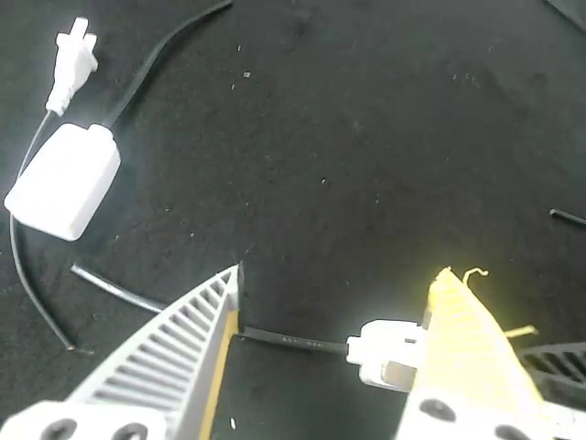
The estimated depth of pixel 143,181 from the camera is 0.210 m.
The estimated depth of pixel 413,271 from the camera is 0.216 m.
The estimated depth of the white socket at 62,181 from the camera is 0.182 m.
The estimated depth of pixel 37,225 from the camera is 0.184 m.
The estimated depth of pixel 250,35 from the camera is 0.258 m.
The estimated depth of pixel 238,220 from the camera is 0.211 m.
